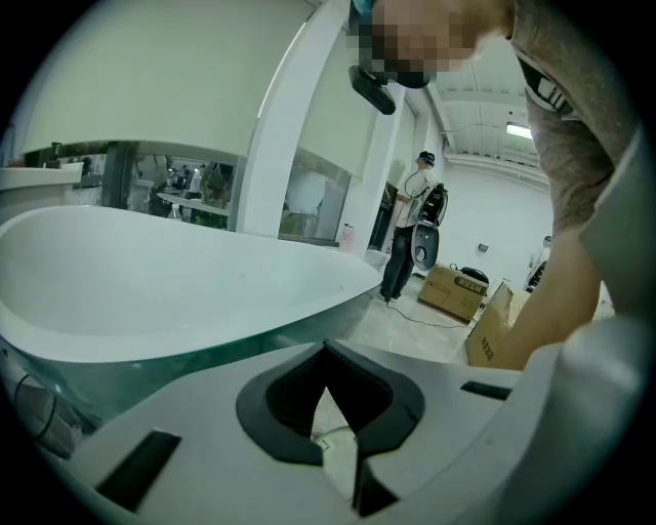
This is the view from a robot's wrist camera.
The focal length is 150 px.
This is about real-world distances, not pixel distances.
What's the as-the-crow-flies distance from the spot at x=224, y=172 to the spot at x=339, y=177? Use a full sentence.
Answer: The vector from the spot at x=224, y=172 to the spot at x=339, y=177 has a length of 1.02 metres.
Could you tell me how far apart the spot at x=464, y=195 and the spot at x=429, y=325 really are? Use a full sentence.
Answer: The spot at x=429, y=325 lies at a distance from the spot at x=464, y=195 of about 2.79 metres.
In this image, which is closer: the spot at x=453, y=156 or the spot at x=224, y=172? Use a full sentence.
Answer: Of the spot at x=453, y=156 and the spot at x=224, y=172, nearest the camera position is the spot at x=224, y=172.
Does the spot at x=382, y=219 appear deeper in the image than the spot at x=429, y=325?
Answer: yes
Please report how much more distance separates the camera from the spot at x=464, y=195 than from the spot at x=339, y=177. Use a full sentence.
Answer: Along the optical axis, the spot at x=464, y=195 is offset behind the spot at x=339, y=177 by 0.91 metres.
What distance is the spot at x=366, y=251 from the camera at? Use a full sentence.
Answer: The spot at x=366, y=251 has a depth from the camera of 1.90 metres.
